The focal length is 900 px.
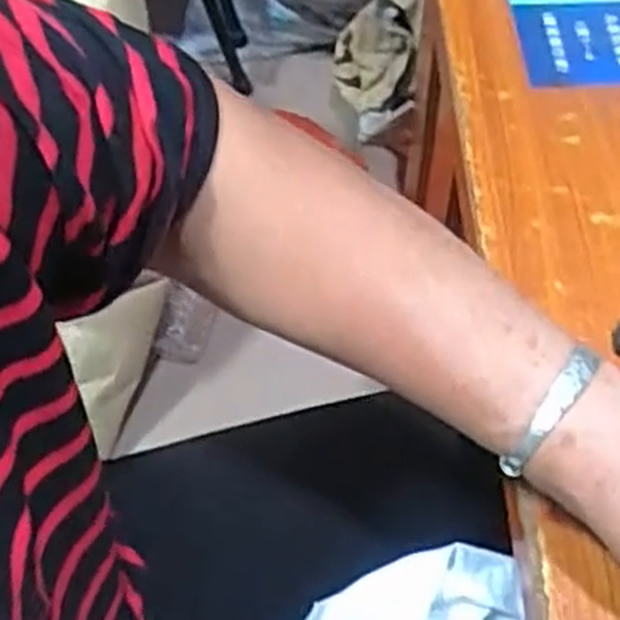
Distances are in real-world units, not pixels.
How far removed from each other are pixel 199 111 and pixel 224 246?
0.048m

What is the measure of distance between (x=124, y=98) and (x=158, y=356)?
32.67 inches

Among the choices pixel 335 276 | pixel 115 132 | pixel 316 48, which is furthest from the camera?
pixel 316 48

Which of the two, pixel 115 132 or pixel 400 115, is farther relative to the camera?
pixel 400 115

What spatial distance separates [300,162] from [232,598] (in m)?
0.264

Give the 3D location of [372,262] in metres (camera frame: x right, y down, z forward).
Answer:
(0.023, -0.017, 0.330)

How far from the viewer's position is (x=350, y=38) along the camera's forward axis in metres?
1.165

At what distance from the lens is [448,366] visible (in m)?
0.329

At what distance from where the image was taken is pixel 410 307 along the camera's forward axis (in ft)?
1.079

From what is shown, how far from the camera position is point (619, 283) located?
18.41 inches

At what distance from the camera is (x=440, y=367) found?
1.086 feet

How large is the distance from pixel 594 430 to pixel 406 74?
814 millimetres

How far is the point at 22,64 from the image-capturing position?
0.886ft

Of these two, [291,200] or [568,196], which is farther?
[568,196]

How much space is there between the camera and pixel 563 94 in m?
0.531

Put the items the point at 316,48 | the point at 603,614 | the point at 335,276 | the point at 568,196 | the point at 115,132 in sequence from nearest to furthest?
1. the point at 115,132
2. the point at 335,276
3. the point at 603,614
4. the point at 568,196
5. the point at 316,48

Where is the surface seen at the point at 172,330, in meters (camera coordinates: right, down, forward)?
(-0.163, 0.025, 1.087)

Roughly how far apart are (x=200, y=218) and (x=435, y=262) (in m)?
0.088

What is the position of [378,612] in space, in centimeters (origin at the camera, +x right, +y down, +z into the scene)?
(3.5, 15.7, 45.7)

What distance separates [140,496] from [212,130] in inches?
10.35

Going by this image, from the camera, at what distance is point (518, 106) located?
20.67 inches

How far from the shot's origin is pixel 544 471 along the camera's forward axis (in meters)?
0.330
